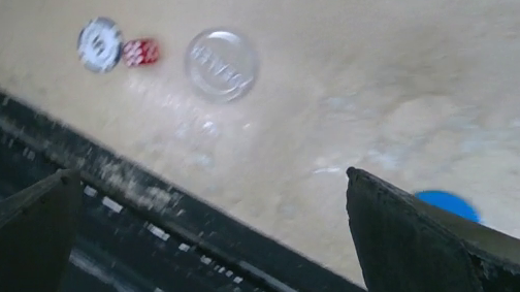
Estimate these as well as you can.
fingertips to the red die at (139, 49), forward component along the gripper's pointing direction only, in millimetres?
Approximately 164 mm.
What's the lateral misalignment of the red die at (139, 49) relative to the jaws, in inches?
Looks like 2.1 in to the left.
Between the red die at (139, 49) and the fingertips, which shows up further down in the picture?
The fingertips are further down in the picture.
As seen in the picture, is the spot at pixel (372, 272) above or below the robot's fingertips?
In the picture, the spot at pixel (372, 272) is below the robot's fingertips.
